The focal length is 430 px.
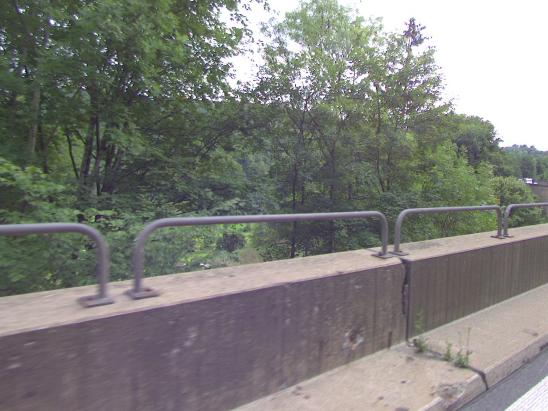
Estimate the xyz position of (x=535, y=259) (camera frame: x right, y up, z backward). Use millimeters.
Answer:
(3471, -689, -5732)

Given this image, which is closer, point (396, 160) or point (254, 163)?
point (254, 163)

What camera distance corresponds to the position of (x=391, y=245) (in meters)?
18.4

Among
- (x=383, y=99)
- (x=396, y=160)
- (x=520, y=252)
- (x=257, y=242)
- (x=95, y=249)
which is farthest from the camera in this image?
(x=257, y=242)

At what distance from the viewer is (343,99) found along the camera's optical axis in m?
13.8

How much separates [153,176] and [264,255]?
30.3 ft

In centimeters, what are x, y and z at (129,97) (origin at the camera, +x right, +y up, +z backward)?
(-463, 332, -1351)

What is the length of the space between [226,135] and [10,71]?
9363 mm

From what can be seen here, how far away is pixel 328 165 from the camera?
1871 cm

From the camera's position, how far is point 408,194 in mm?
15768

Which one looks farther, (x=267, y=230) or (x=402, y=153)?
(x=267, y=230)

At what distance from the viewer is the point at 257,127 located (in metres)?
16.0

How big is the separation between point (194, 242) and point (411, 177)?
12.1 meters

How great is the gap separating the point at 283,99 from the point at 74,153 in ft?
73.3

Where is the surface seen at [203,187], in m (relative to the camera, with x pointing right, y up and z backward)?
(-2.15, 0.54, -13.11)

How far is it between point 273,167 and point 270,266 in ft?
13.2

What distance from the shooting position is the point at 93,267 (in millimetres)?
9601

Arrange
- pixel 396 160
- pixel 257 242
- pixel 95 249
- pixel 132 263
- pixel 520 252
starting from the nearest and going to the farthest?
1. pixel 520 252
2. pixel 95 249
3. pixel 132 263
4. pixel 396 160
5. pixel 257 242

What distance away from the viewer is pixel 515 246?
209 inches

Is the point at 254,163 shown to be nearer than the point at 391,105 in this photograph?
Yes

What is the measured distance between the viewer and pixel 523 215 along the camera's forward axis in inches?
2941

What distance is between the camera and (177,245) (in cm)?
864

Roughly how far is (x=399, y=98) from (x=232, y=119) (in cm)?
719
